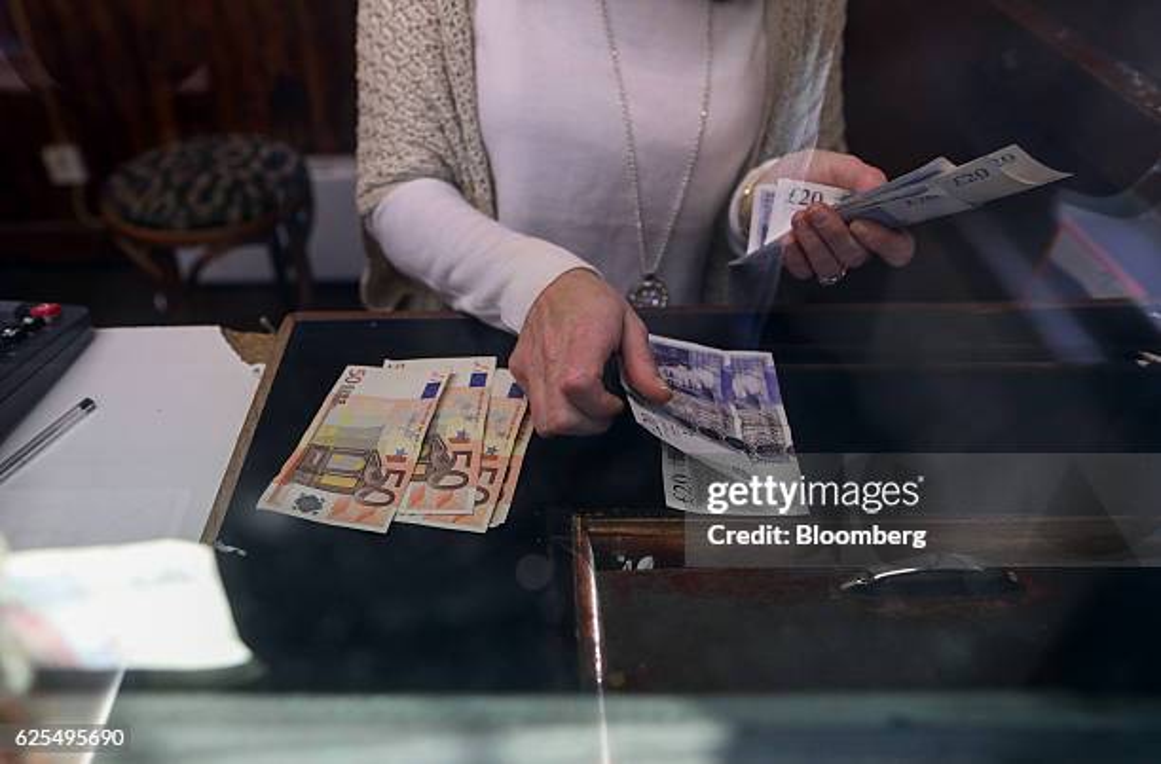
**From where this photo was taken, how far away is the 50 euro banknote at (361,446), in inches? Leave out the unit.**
27.8

